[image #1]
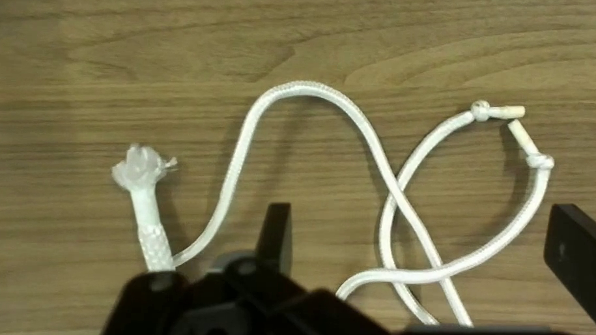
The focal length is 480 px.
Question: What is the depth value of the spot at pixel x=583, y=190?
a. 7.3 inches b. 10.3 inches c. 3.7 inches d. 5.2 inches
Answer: b

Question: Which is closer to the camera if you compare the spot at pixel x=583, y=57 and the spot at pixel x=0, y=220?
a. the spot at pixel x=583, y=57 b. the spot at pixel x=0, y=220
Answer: a

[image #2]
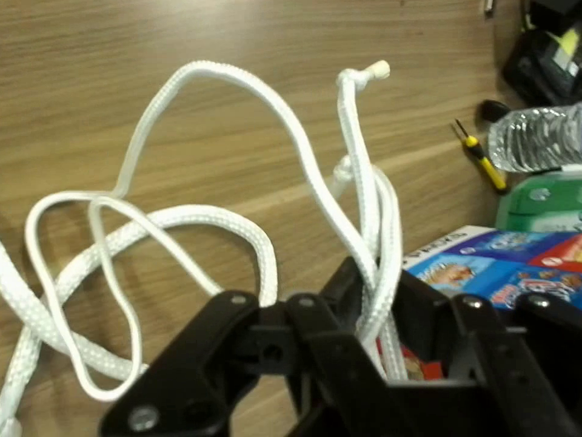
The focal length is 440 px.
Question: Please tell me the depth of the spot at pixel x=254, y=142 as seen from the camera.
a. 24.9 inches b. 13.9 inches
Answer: b

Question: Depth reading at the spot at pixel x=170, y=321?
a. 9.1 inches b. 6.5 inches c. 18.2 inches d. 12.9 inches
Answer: d

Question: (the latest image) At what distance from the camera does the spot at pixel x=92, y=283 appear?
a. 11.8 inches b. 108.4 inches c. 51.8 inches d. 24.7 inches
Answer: a

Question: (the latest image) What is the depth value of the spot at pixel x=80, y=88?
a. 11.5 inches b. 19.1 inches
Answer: a

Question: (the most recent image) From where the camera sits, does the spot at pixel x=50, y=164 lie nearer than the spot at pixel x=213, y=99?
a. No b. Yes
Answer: b

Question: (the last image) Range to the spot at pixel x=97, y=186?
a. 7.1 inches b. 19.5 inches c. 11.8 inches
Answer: c

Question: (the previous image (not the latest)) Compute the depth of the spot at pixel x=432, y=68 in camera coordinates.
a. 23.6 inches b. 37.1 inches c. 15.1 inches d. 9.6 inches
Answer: d

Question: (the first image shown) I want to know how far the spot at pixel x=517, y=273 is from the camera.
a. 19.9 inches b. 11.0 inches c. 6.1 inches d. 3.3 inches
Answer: b

